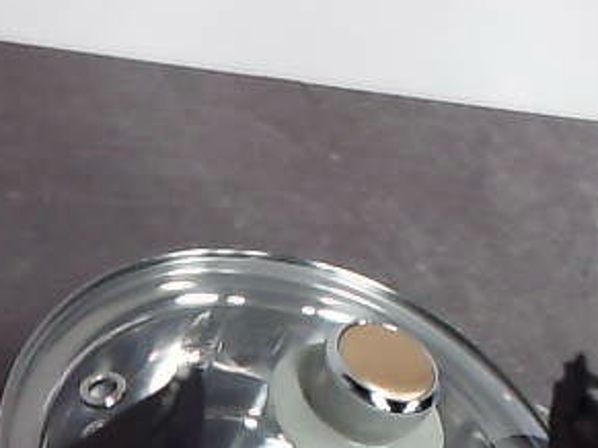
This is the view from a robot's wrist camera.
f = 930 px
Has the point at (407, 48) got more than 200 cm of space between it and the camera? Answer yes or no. No
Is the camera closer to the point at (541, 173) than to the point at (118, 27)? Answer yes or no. No
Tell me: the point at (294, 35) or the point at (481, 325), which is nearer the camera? That's the point at (481, 325).
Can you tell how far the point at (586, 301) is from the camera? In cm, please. Depth: 79.9 cm.
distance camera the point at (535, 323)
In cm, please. Roughly 74.0 cm from the viewpoint.
